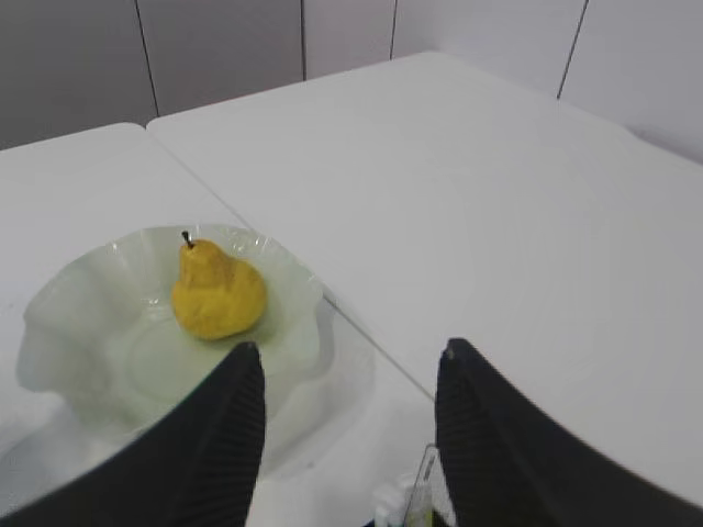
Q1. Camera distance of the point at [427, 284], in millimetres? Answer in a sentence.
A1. The point at [427, 284] appears at a camera distance of 520 mm.

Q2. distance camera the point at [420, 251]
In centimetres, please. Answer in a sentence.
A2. The estimated depth of the point at [420, 251] from the camera is 55.9 cm.

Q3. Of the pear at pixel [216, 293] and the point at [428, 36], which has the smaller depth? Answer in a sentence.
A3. In the comparison between the pear at pixel [216, 293] and the point at [428, 36], the closer to the camera is the pear at pixel [216, 293].

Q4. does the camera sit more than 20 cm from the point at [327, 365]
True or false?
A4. True.

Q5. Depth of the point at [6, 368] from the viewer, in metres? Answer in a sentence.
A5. The distance between the lens and the point at [6, 368] is 0.425 m.

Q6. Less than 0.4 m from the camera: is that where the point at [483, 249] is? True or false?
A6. False.

